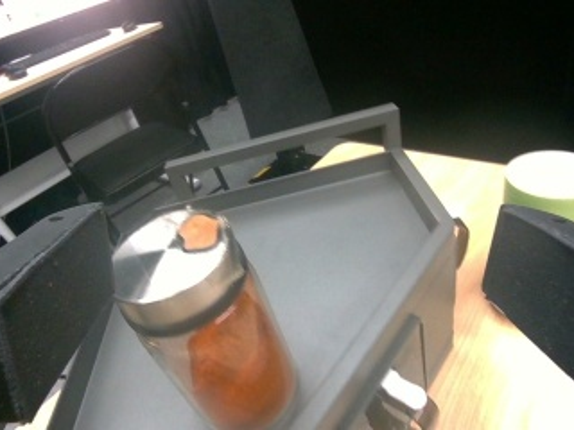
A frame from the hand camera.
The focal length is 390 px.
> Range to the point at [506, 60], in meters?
0.786
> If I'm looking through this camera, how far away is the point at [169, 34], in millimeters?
2328
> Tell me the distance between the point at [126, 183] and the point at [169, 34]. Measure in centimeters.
138.5
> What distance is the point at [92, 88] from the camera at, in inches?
52.4
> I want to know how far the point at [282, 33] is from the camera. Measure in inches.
50.2
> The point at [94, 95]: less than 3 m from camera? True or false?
True
